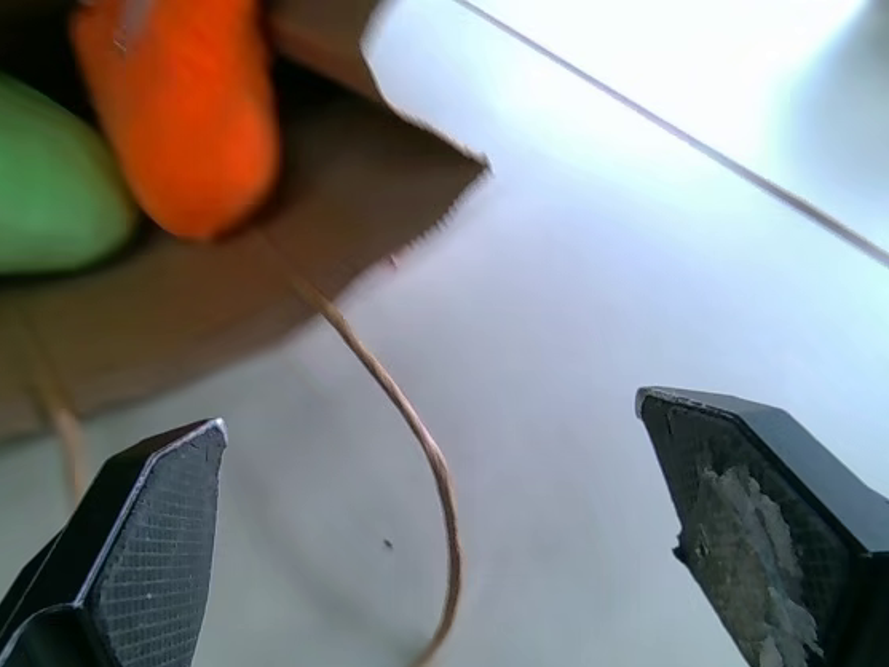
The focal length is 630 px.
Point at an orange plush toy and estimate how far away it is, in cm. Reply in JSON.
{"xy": [174, 67], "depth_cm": 15.4}
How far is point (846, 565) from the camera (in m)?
0.059
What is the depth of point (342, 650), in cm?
14.3
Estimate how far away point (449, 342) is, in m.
0.183
